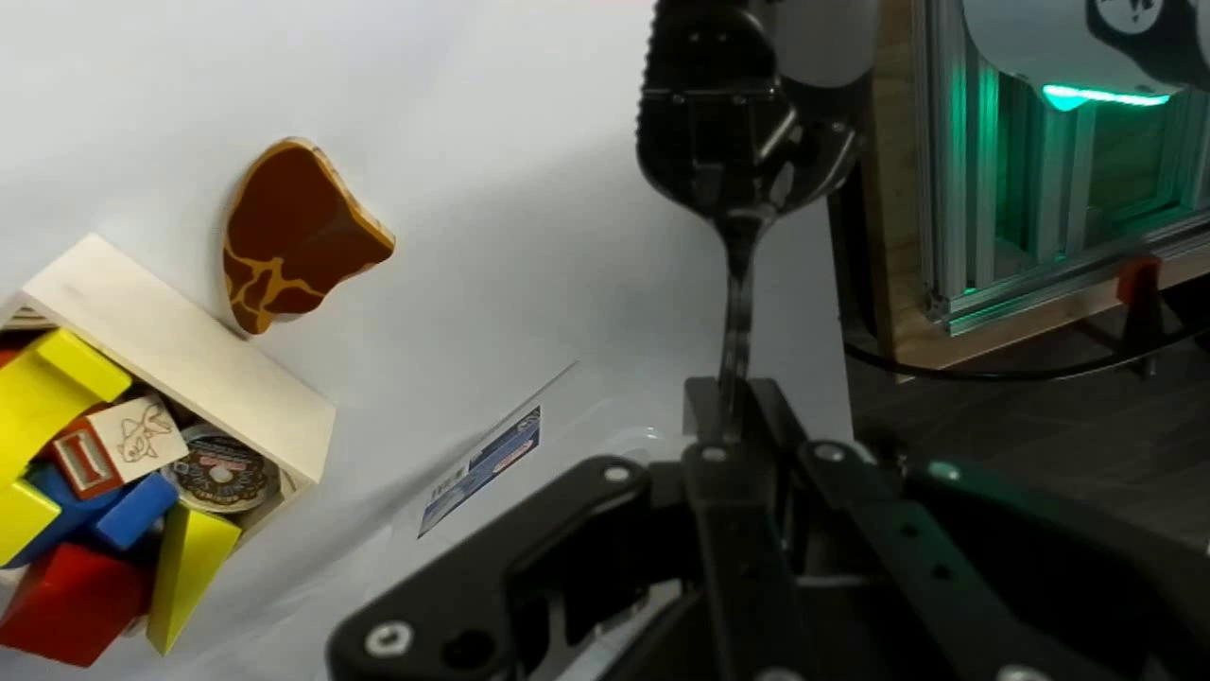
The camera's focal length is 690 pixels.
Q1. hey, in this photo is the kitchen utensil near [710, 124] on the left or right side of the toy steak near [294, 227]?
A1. Right.

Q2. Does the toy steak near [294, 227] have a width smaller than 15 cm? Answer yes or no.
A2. Yes.

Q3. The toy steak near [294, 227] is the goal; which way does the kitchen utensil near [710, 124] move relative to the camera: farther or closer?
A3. Farther.

